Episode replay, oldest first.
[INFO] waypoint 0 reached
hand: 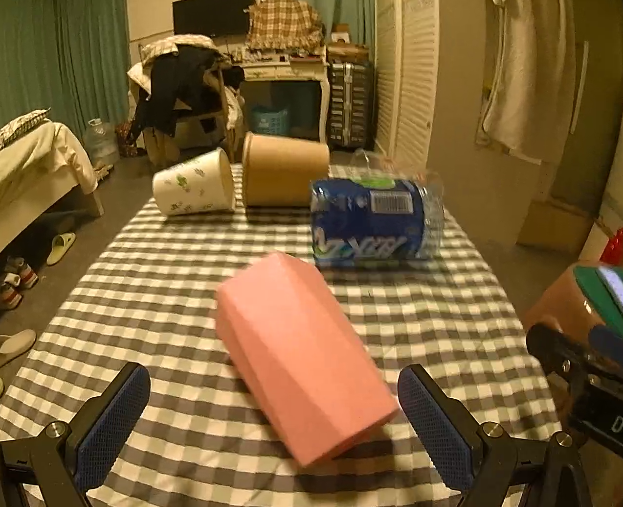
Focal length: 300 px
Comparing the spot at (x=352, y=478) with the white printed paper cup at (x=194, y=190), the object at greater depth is the white printed paper cup at (x=194, y=190).
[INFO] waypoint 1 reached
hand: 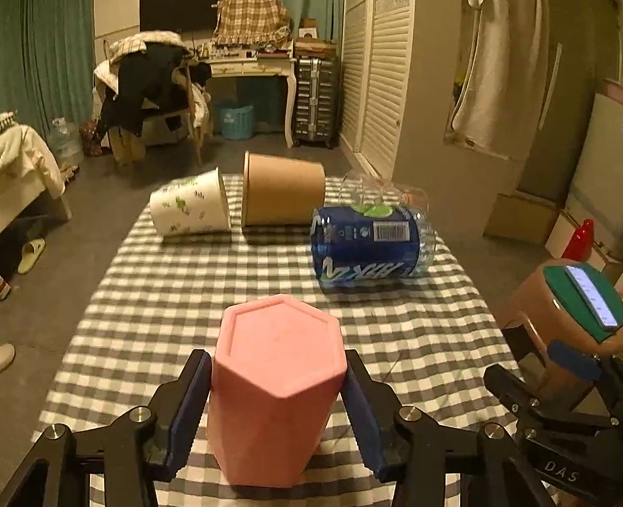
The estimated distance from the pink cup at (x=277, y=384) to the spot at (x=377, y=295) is 199 mm.
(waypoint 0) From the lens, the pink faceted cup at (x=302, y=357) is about 118 mm away.
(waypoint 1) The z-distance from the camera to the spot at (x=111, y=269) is 268 mm.
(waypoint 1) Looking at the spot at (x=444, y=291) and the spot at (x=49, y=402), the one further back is the spot at (x=444, y=291).
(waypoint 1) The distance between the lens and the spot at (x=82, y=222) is 1243 mm.
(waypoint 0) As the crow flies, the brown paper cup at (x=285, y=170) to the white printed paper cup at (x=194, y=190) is 96 mm.
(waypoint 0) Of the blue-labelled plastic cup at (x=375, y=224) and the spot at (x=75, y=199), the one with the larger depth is the spot at (x=75, y=199).
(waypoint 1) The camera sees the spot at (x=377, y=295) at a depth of 278 mm.
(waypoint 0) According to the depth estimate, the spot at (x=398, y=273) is 252 mm from the camera.
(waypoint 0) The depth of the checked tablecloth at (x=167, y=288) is 225 mm.
